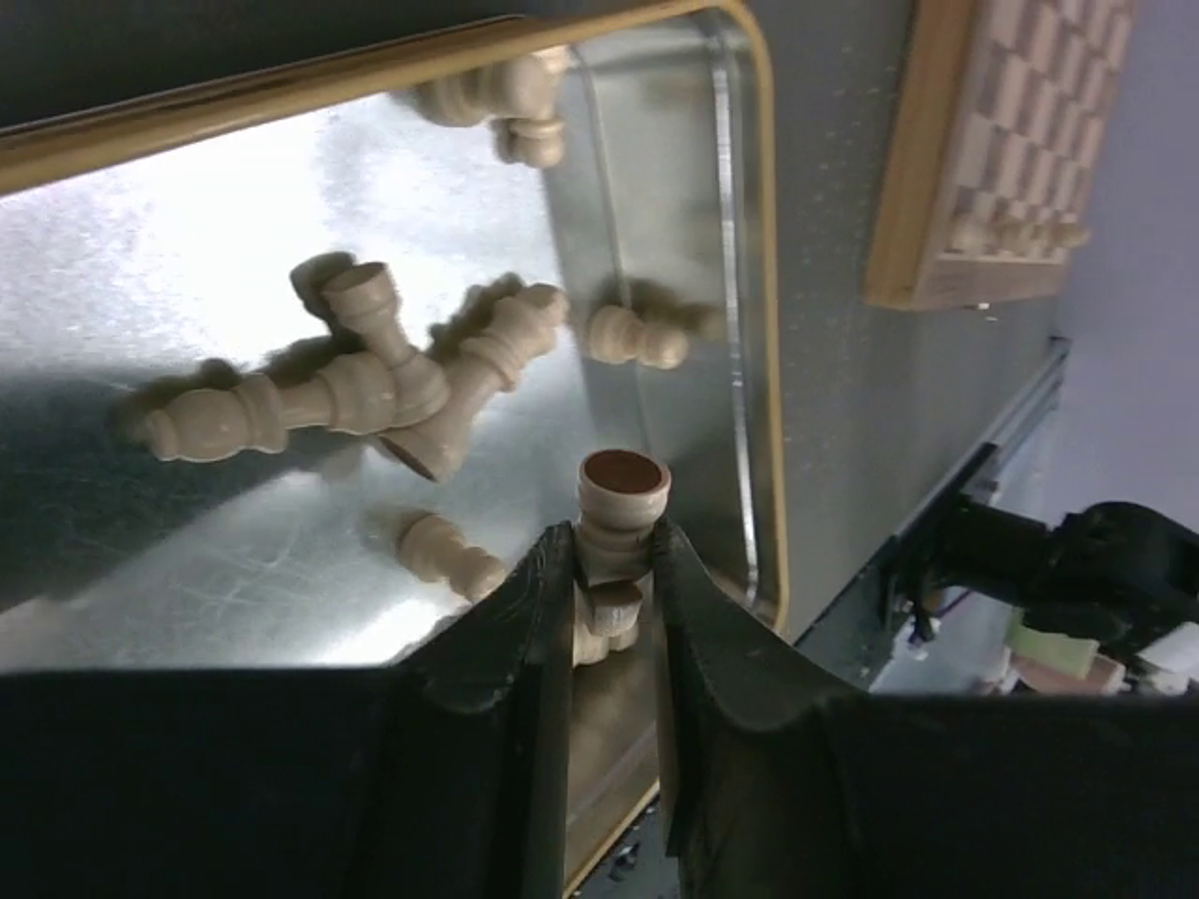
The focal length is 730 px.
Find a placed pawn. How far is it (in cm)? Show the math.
Location: (435, 551)
Edges: (435, 581), (466, 541)
Apparent size = sqrt((466 - 435)^2 + (581 - 541)^2) = 51 px
True size: about 1.2 cm
Depth = focal length * true size / apparent size = 730 * 1.2 / 51 = 17.2 cm
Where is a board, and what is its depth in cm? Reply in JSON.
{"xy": [1008, 79], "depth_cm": 33.7}
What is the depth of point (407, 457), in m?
0.161
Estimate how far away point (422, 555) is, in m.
0.175
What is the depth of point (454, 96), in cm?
14.4
